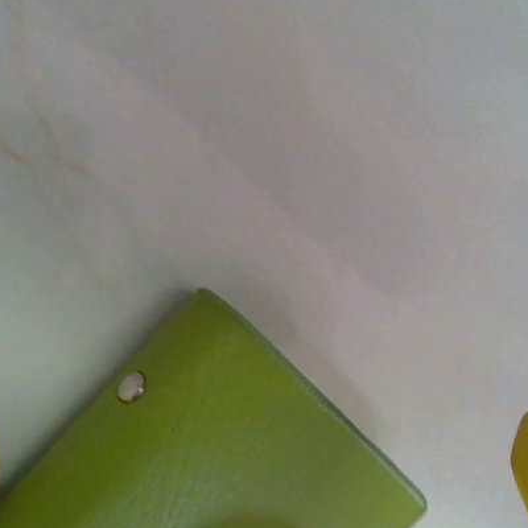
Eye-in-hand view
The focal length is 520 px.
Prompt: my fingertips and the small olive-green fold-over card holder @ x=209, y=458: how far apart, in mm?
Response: approx. 9 mm

